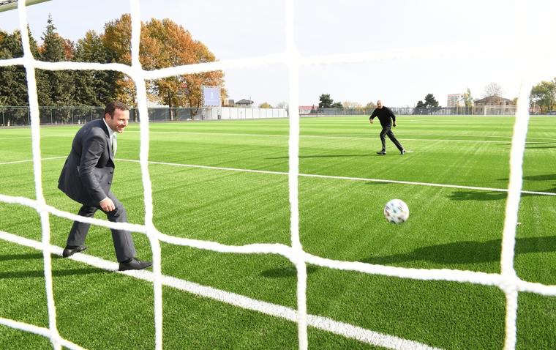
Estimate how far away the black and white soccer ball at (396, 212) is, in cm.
482.0
